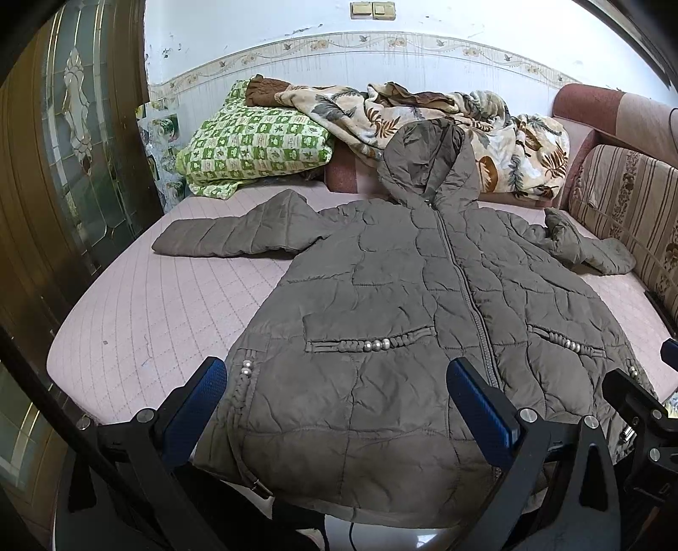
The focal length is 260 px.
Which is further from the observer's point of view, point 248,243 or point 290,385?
point 248,243

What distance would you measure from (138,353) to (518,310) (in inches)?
20.31

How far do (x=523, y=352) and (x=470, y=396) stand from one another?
208 millimetres

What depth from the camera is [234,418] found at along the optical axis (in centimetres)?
19.5

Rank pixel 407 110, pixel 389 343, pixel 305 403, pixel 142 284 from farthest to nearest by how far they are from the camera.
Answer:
pixel 407 110 → pixel 142 284 → pixel 389 343 → pixel 305 403

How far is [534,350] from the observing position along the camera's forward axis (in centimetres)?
22.1

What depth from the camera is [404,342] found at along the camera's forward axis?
0.846 ft

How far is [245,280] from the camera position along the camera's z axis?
403 millimetres

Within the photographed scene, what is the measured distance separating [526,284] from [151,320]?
576mm

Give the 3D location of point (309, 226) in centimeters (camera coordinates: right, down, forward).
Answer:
(-4.9, -9.6, 44.3)

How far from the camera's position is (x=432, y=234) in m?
0.456

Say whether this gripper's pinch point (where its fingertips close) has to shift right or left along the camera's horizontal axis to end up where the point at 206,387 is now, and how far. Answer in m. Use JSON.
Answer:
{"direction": "left", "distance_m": 0.052}

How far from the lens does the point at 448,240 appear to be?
0.437 meters

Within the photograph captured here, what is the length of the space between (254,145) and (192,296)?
49.4 centimetres

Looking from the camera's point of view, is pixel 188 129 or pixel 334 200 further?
pixel 188 129

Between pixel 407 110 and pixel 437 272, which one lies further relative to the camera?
pixel 407 110

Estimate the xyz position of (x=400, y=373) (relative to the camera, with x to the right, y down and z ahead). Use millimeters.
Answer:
(58, 85, 229)

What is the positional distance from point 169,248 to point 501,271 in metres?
0.642

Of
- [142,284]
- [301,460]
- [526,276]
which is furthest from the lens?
[142,284]

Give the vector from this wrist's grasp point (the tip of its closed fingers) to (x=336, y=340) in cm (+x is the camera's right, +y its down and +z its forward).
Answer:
(-0.1, 2.5, 13.2)

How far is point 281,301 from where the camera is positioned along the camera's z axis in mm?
307

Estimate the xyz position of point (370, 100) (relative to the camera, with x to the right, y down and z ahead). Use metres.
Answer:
(0.109, -0.609, 0.715)

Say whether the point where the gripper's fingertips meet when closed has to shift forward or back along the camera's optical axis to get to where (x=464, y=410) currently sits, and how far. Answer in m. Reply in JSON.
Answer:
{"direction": "back", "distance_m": 0.043}

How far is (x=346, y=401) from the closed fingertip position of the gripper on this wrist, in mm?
109

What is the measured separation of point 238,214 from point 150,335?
42.4 centimetres

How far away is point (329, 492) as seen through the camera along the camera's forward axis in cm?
15.5

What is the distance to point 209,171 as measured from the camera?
69.8cm
